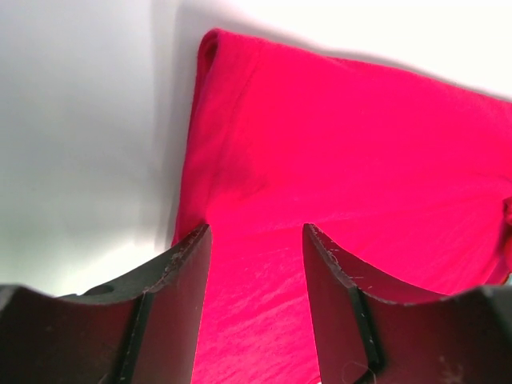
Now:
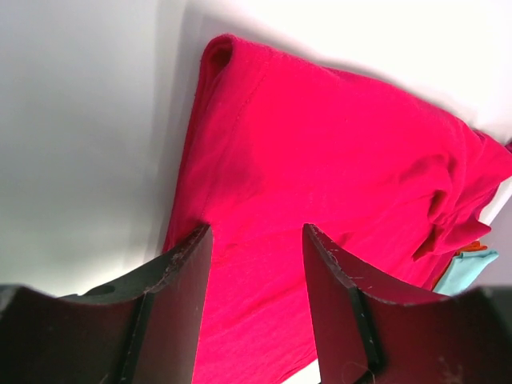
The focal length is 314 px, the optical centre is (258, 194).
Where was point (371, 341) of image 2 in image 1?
on the gripper
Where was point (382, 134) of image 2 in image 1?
[406, 128]
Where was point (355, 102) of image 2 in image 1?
[370, 93]
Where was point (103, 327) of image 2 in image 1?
on the gripper
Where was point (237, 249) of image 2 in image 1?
[250, 246]
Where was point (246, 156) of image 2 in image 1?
[252, 151]
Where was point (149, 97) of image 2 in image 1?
[149, 93]
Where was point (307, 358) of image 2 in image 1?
hidden
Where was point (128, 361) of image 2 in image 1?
on the gripper
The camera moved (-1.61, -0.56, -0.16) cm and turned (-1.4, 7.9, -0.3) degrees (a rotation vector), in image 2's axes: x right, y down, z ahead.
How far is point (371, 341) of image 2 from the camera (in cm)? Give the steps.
Match in image 1: it moves with the camera, so can't triangulate
Estimated depth ≈ 6.2 cm
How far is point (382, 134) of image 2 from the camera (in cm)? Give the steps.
Match in image 1: (406, 128)
Lens distortion: small
Without the rotation = (406, 128) rotated by (1.4, -7.9, 0.3) degrees = (357, 124)
Shift in x = 357 - 382 = -25 px
Pixels from centre = 357 - 258 = 99 px
Depth = (focal length · move right - pixels from centre · move ahead) / shift = (314 · (-1.61) - 99 · (-0.16)) / (-25) = (-505.54 - (-15.84)) / (-25) = -489.7 / (-25) = 19.6 cm
